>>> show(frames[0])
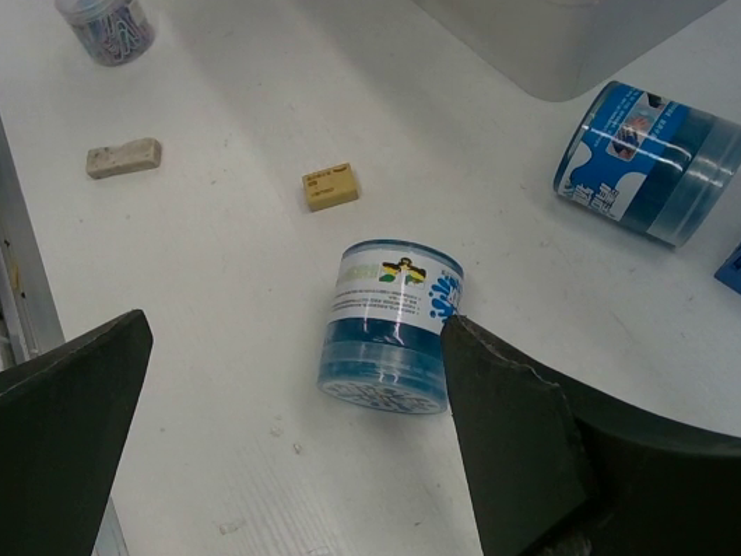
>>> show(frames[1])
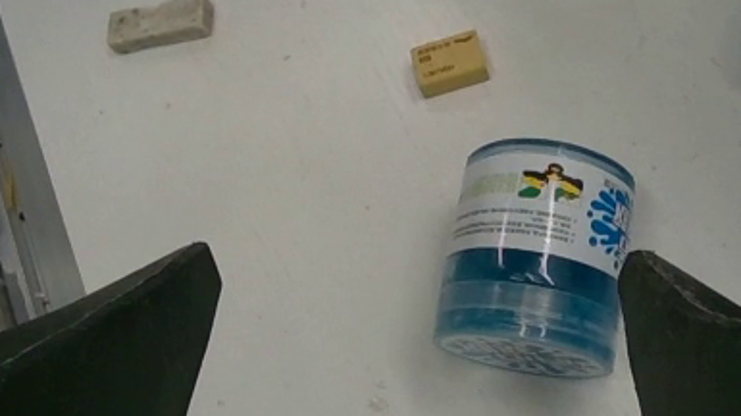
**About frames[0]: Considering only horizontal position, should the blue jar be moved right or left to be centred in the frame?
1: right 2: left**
2: left

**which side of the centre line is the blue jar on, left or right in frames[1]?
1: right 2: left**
1: right

